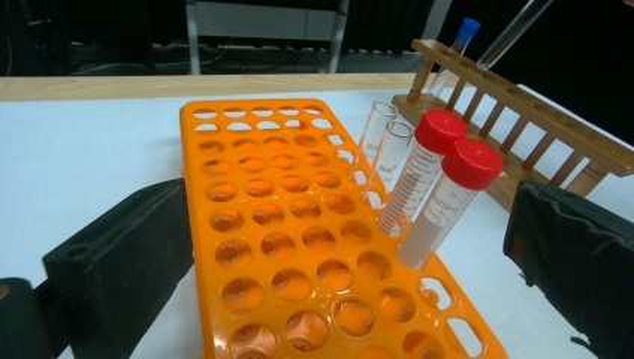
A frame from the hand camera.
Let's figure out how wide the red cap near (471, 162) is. 1.9 centimeters.
